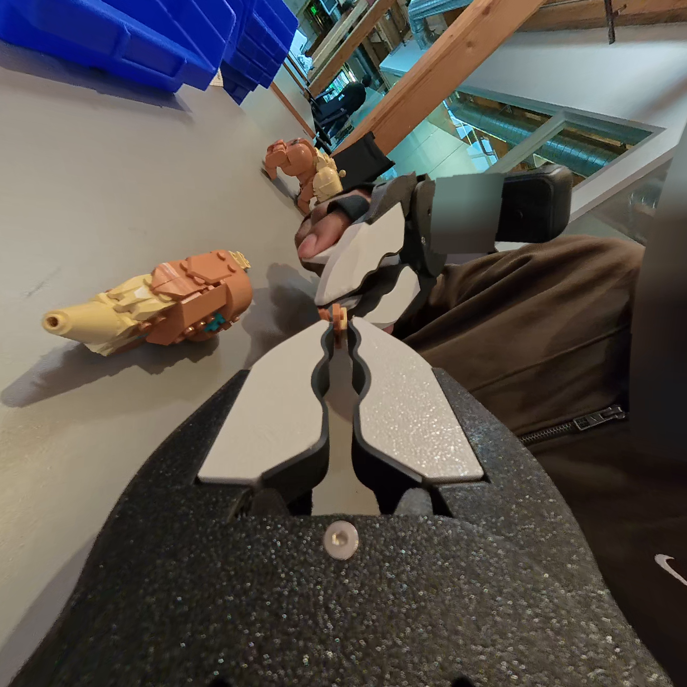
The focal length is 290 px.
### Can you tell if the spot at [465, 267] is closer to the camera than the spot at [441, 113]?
yes

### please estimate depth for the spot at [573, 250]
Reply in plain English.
The camera is separated from the spot at [573, 250] by 317 millimetres.

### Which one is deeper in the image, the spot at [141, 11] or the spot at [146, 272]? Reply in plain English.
Of the spot at [146, 272] and the spot at [141, 11], the more remote from the camera is the spot at [141, 11].

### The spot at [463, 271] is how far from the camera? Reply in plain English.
The distance from the camera to the spot at [463, 271] is 400 millimetres.

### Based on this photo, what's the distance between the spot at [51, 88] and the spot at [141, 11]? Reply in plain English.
In the real scene, the spot at [51, 88] and the spot at [141, 11] are separated by 207 millimetres, point to point.

